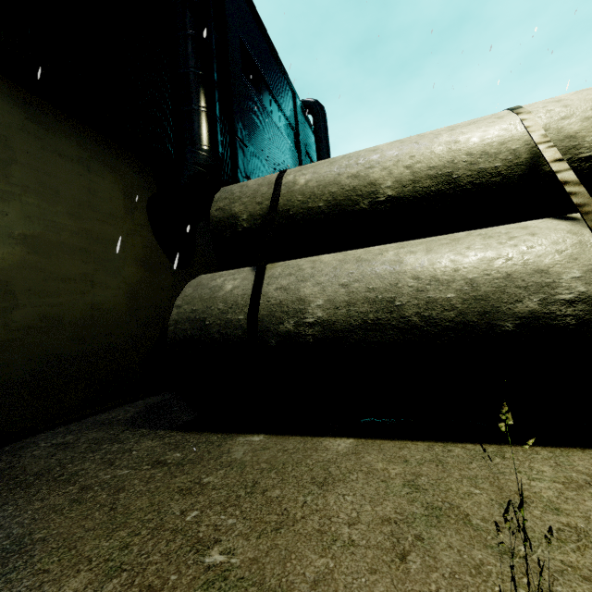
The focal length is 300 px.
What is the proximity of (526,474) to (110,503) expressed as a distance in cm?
281

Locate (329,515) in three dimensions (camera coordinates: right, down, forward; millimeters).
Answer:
(196, 1274, 1717)

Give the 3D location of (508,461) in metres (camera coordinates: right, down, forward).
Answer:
(1.53, 1.19, 2.13)

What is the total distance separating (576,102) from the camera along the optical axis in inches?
130

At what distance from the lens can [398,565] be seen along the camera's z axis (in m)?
1.34

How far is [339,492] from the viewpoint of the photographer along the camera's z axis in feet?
6.35

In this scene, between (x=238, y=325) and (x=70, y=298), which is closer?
(x=238, y=325)

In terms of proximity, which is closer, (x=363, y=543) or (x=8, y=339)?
(x=363, y=543)

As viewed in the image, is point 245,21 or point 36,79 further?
point 245,21

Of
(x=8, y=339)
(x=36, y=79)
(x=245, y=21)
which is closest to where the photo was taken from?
(x=8, y=339)

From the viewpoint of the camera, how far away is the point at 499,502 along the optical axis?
1.70 meters

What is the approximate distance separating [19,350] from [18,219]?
5.84 feet

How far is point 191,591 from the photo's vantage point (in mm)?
1299

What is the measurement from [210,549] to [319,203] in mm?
3689

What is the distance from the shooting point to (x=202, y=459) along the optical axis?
262cm

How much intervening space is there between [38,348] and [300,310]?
3.83 metres

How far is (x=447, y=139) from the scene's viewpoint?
3699 millimetres

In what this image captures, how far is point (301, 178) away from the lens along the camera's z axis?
4.33 meters

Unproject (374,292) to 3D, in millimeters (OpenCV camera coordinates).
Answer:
(752, -31, 2848)

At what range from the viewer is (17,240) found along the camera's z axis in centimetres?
403

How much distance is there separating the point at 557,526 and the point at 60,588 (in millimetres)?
2412

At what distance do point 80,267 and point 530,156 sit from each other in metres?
6.35

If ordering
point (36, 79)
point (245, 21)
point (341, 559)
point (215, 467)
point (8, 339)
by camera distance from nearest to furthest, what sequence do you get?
point (341, 559), point (215, 467), point (8, 339), point (36, 79), point (245, 21)
